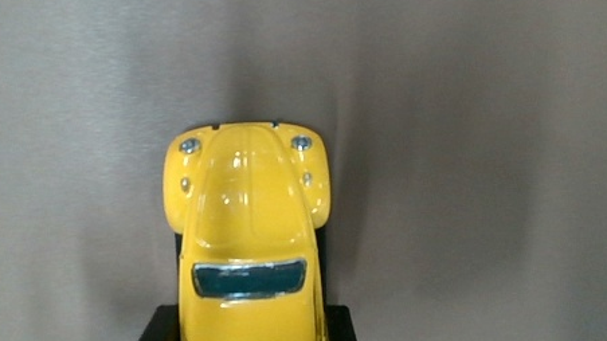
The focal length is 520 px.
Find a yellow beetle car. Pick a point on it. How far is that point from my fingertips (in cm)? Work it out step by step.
Where the fingertips would meet: pixel (252, 332), depth: about 16.4 cm
Yellow beetle car: pixel (246, 279), depth: about 13.5 cm
Forward = object depth - fingertip depth = 13.5 - 16.4 = -2.9 cm
Right of the fingertips: about 0.0 cm
Down from the fingertips: about -2.5 cm
Total distance = sqrt(forward^2 + right^2 + down^2) = sqrt((-2.9)^2 + 0.0^2 + (-2.5)^2) = 3.8 cm
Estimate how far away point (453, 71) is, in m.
0.161
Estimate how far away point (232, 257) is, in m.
0.135
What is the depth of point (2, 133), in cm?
15.4
